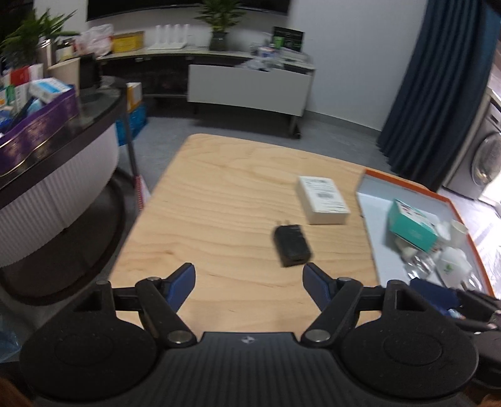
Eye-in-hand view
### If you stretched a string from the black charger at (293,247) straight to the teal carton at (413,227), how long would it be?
Looks like 17.4 cm.

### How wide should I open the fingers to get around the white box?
I'd estimate 6.6 cm.

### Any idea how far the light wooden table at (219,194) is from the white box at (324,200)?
Somewhere around 14.8 cm.

